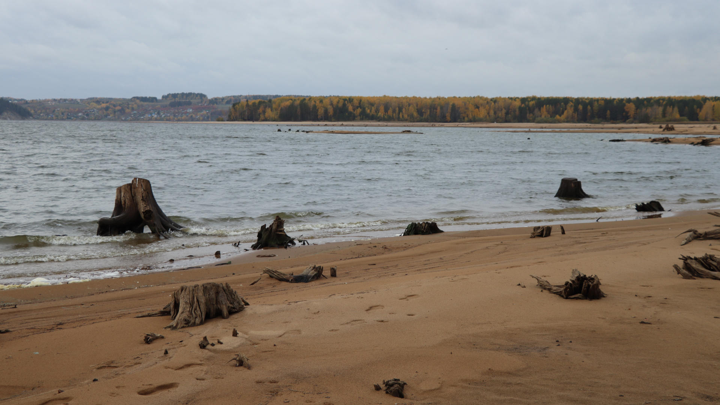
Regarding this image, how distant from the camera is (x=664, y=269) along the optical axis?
571 cm

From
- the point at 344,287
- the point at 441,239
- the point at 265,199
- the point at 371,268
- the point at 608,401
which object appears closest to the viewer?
the point at 608,401

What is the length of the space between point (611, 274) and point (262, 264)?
17.3 feet

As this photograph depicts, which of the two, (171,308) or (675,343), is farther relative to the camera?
(171,308)

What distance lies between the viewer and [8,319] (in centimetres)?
481

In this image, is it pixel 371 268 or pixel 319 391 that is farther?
pixel 371 268

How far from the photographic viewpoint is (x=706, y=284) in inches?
195

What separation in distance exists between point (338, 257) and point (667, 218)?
8967mm

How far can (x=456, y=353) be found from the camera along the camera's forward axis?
11.1 feet

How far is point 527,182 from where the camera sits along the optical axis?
68.8 feet

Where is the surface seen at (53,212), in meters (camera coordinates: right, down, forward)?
(-8.68, 0.28, 12.80)

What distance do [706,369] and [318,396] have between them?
2609 mm

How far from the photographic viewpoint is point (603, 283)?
5.11 meters

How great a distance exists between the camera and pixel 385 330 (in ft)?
12.7

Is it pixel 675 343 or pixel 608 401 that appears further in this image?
pixel 675 343

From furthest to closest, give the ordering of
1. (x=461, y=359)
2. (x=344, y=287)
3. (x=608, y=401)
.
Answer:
1. (x=344, y=287)
2. (x=461, y=359)
3. (x=608, y=401)

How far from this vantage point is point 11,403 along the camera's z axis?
286cm

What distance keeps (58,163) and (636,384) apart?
3119cm

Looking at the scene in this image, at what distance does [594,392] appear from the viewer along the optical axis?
2805 mm

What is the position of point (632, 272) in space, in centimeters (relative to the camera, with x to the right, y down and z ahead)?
(335, 87, 557)

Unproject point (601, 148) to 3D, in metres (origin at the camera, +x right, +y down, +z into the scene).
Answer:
(25.12, -5.60, 47.03)

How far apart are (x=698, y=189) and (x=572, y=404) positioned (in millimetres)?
20400

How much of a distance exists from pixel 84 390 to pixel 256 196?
14.0 m
